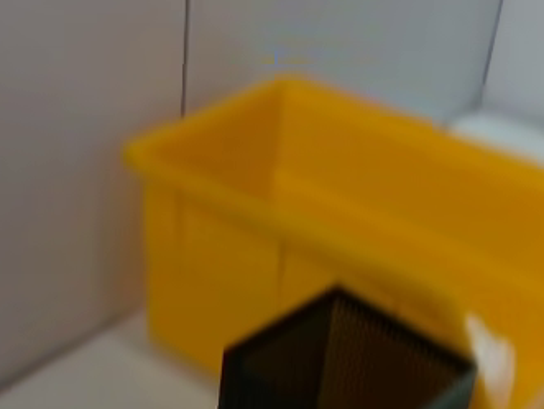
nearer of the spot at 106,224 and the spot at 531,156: the spot at 106,224
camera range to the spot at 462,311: 41.1 cm
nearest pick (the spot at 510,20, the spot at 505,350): the spot at 505,350
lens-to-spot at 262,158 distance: 58.3 cm
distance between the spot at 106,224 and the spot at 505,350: 21.7 cm
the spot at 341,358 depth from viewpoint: 42.9 cm
